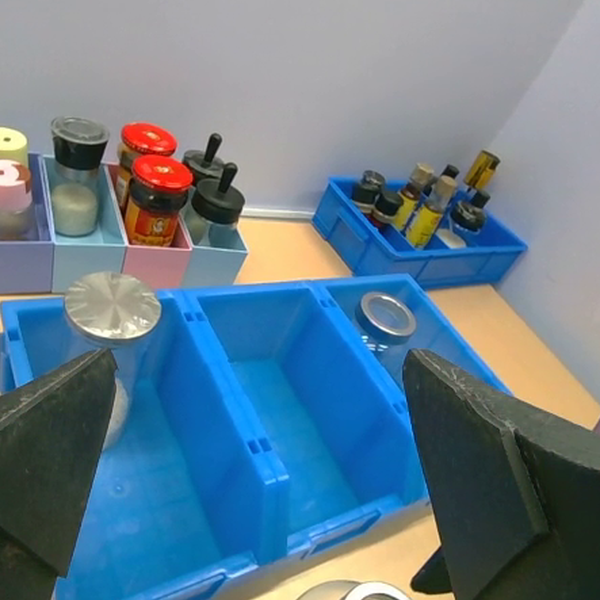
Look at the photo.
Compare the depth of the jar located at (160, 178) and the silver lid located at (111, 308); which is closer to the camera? The silver lid, it seems.
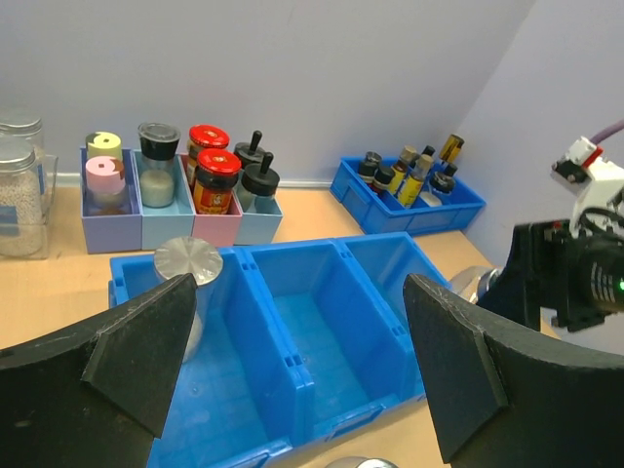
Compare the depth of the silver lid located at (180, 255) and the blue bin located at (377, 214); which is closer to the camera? The silver lid, it seems.
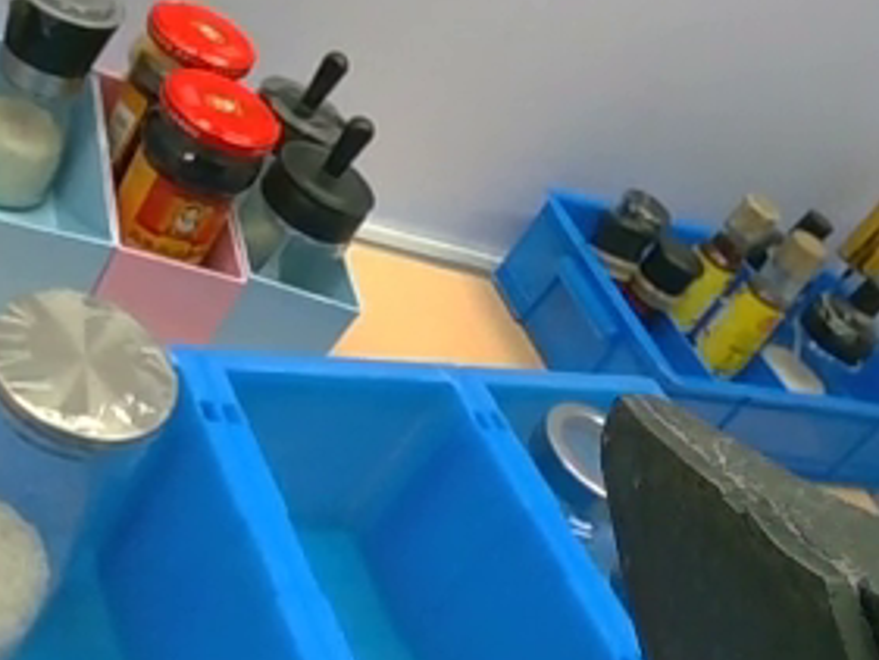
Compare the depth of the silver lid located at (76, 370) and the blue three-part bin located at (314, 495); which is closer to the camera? The silver lid, it seems.
